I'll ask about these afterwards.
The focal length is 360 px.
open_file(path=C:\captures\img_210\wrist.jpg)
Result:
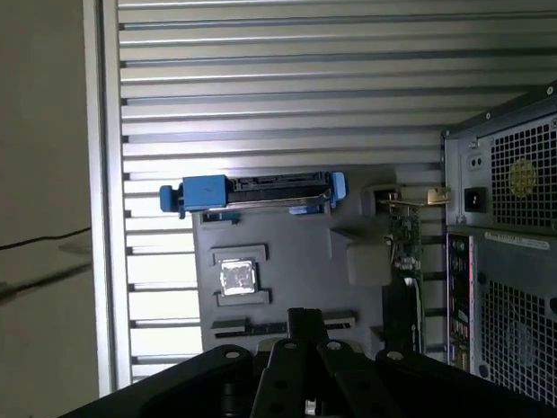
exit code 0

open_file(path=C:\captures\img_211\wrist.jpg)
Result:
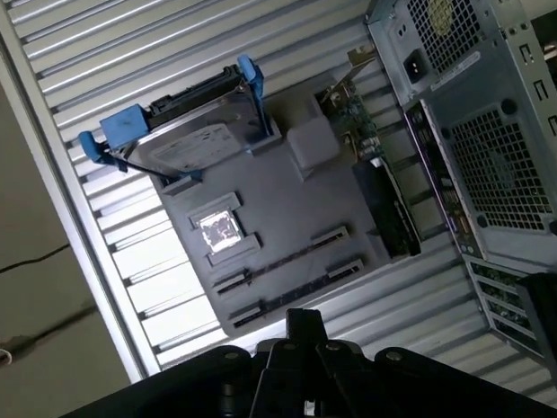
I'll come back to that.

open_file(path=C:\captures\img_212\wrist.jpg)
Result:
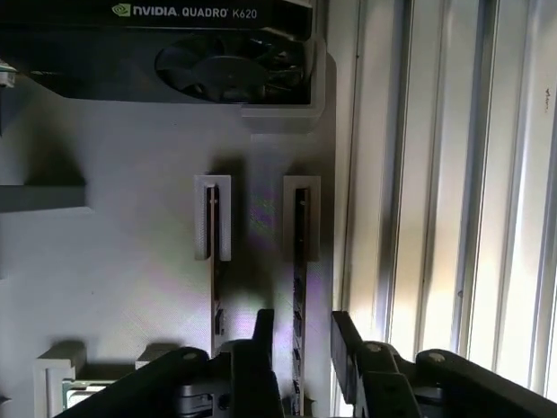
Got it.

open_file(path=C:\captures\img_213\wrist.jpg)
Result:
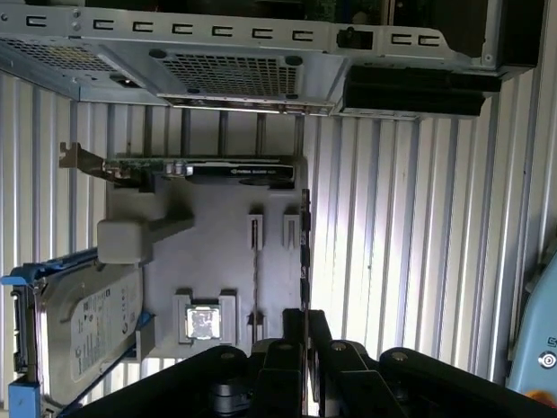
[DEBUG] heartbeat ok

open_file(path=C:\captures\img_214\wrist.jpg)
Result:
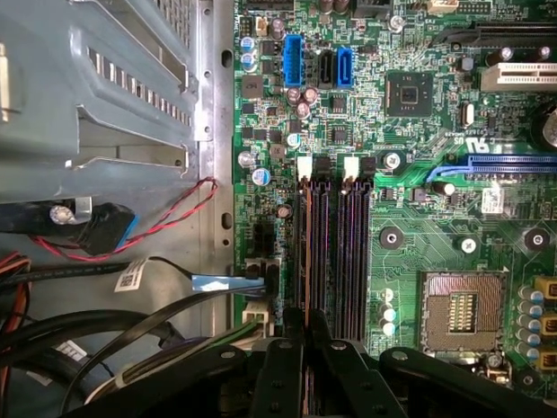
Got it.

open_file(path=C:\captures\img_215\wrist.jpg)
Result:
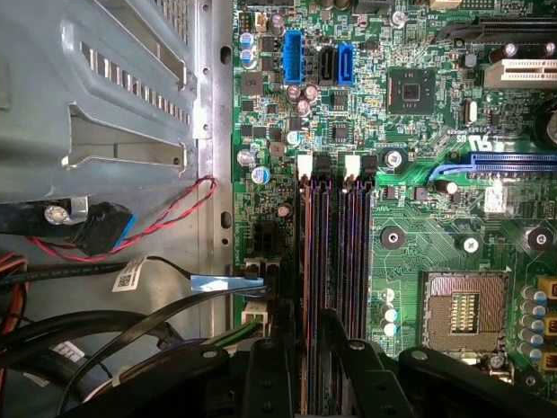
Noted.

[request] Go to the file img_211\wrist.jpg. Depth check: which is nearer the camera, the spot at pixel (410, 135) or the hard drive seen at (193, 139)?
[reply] The hard drive seen at (193, 139) is closer to the camera.
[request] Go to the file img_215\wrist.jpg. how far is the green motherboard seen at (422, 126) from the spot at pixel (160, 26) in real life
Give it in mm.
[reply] That's roughly 125 millimeters.
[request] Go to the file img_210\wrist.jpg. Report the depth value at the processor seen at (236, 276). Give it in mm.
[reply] It's about 360 millimeters away.
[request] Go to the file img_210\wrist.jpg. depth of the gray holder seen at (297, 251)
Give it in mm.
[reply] Looks like 370 millimeters.
